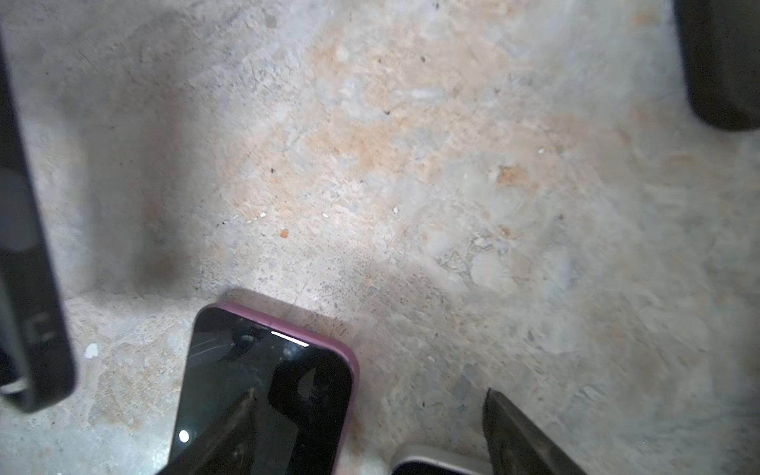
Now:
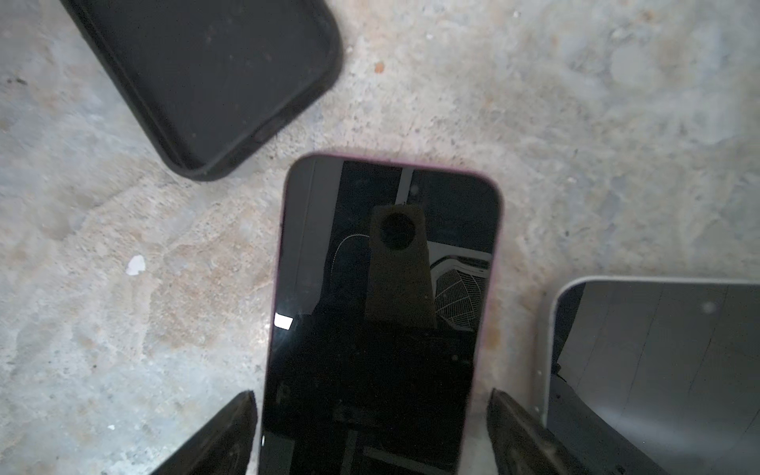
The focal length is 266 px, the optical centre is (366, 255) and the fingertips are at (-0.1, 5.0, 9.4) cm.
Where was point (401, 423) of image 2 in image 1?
out of view
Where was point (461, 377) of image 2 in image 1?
out of view
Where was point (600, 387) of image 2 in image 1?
out of view
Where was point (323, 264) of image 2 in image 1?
[215, 394]
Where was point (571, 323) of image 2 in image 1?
out of view
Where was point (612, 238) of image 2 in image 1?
[462, 417]
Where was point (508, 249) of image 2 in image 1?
[374, 405]
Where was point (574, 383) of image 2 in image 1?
out of view
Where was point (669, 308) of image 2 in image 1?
out of view
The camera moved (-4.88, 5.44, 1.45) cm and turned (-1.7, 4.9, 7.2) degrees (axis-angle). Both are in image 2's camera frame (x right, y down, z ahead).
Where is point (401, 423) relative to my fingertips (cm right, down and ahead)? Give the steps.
In image 1: out of view, so can't triangulate
Estimated depth ≈ 9.2 cm
Right of the camera ≈ 1.2 cm
Down from the camera ≈ 5.4 cm
Offset = (right, down, depth) - fingertips = (1.2, 5.4, 9.2) - (-0.1, 5.0, 9.4) = (1.3, 0.4, -0.2) cm
Is that point where the fingertips would close? yes
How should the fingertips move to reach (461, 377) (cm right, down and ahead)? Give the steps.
In image 1: out of view, so can't triangulate
Estimated depth ≈ 8.9 cm
Right of the camera ≈ 3.2 cm
Down from the camera ≈ 3.8 cm
Offset = (right, down, depth) - fingertips = (3.2, 3.8, 8.9) - (-0.1, 5.0, 9.4) = (3.3, -1.2, -0.5) cm
Is that point where the fingertips would close? maybe
